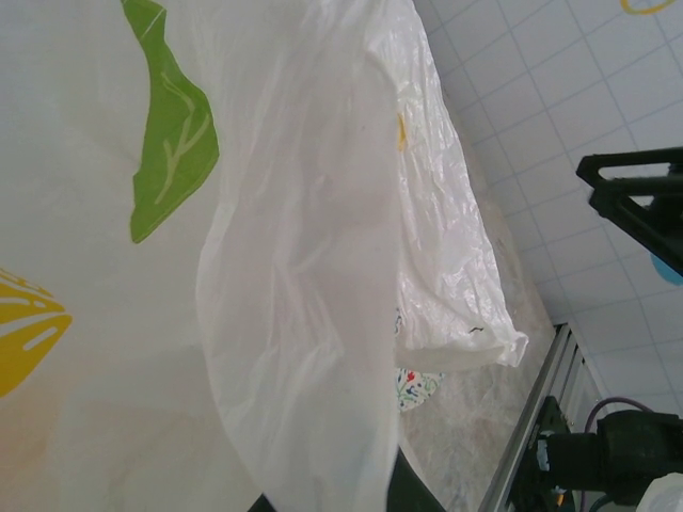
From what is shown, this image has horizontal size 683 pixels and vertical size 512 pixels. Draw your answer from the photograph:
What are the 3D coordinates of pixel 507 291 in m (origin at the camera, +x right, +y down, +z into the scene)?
(0.244, 0.049, 0.610)

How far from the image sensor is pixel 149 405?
0.735 feet

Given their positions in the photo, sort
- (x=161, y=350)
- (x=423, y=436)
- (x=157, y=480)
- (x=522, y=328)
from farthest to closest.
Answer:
(x=522, y=328) → (x=423, y=436) → (x=161, y=350) → (x=157, y=480)

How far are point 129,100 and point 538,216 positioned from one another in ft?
2.142

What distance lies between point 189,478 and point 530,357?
0.515 metres

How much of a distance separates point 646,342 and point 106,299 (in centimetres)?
79.5

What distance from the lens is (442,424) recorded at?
39.9 cm

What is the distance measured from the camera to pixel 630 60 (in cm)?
59.2

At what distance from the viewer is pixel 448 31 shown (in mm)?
714

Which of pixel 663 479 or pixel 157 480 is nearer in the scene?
pixel 157 480

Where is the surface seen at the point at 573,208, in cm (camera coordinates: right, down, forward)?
(38.3, -8.1, 68.2)

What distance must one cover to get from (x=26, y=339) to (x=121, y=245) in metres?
0.068

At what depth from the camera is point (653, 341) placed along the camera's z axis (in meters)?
0.681

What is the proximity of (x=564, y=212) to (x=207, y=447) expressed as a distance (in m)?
0.664

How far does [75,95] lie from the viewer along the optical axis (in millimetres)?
249

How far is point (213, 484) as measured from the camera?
0.234m

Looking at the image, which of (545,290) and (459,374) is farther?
(545,290)

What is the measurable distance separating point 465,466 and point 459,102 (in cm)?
58.7

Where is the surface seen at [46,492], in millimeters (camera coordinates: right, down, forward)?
(-130, 104, 183)

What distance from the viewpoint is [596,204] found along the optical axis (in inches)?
9.51

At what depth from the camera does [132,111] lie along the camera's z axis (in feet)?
0.885

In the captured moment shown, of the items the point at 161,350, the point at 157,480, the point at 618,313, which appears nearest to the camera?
the point at 157,480

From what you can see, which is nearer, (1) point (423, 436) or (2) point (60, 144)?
(2) point (60, 144)
